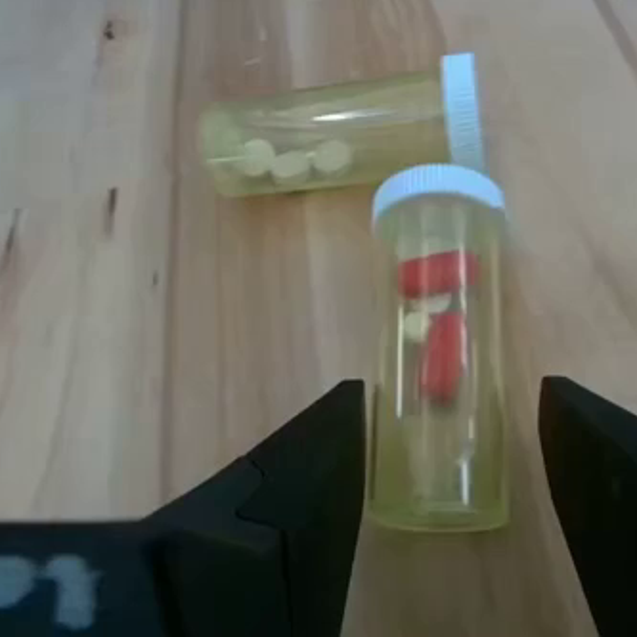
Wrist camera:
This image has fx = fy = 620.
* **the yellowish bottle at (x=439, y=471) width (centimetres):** 2.3
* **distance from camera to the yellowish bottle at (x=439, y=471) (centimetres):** 10.2
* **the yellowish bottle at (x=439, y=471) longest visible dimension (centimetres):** 6.4
